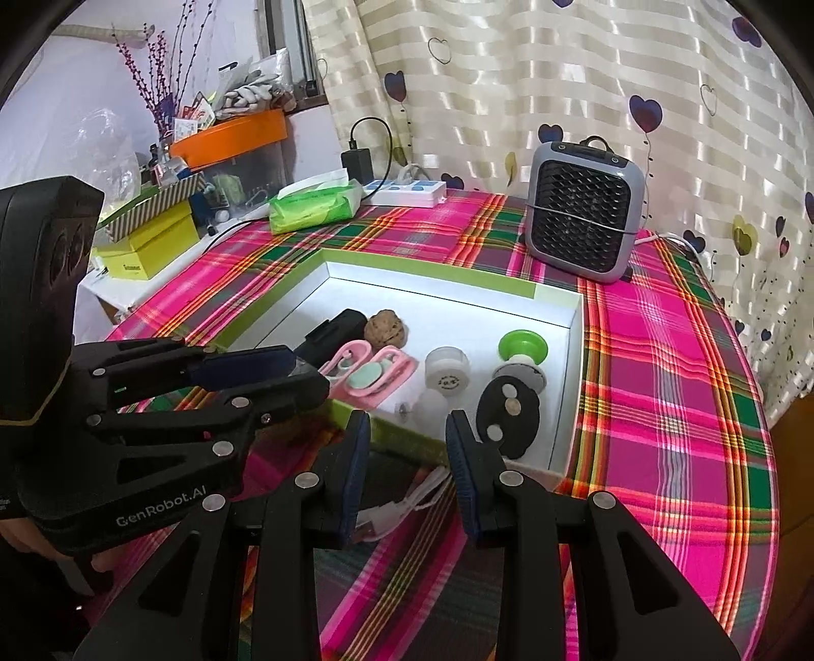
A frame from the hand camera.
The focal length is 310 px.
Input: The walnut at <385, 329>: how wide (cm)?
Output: Approximately 2.9 cm
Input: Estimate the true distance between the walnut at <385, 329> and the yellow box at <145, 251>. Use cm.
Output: Approximately 49.7 cm
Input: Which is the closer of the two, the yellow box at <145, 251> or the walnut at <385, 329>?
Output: The walnut
